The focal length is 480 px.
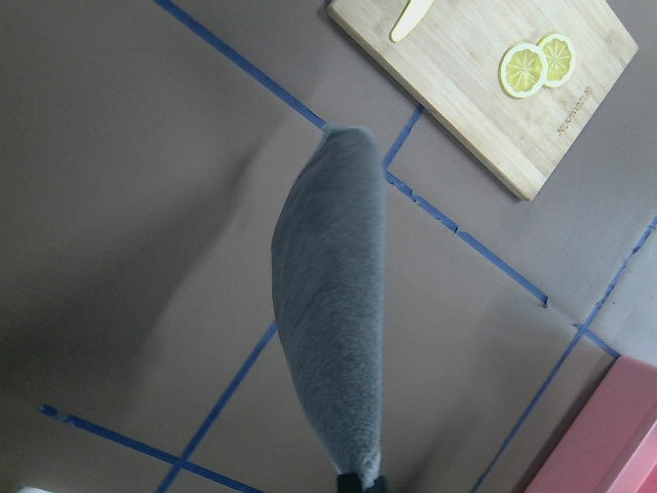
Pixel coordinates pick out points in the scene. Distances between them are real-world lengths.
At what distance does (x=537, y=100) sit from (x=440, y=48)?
5.52 inches

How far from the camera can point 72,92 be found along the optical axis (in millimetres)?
430

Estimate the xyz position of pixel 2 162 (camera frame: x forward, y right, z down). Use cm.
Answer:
(42.5, -29.2, -7.7)

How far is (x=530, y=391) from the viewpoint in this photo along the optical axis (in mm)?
672

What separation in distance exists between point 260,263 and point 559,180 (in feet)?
1.305

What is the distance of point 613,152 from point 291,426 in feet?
1.786

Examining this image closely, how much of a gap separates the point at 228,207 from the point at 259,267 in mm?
72

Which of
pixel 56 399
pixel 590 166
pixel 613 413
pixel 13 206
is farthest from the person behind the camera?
pixel 613 413

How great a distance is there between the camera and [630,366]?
68.8 centimetres

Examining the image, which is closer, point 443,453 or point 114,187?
point 114,187

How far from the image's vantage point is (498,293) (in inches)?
24.43

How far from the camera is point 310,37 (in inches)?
19.05

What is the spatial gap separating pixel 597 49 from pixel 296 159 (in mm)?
394

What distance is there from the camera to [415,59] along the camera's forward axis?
507 mm

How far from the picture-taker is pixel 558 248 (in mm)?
635

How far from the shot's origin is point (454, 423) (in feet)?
2.107

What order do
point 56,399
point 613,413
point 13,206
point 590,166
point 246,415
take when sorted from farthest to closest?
point 613,413 → point 590,166 → point 246,415 → point 56,399 → point 13,206

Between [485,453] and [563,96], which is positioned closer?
[563,96]

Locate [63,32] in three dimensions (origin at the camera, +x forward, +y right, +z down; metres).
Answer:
(0.419, -0.234, -0.191)

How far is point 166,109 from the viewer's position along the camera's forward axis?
45.7 cm

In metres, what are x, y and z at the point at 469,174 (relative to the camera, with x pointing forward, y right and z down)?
(0.572, 0.168, -0.090)

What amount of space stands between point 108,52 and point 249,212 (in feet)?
0.638

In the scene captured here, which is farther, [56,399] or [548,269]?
[548,269]
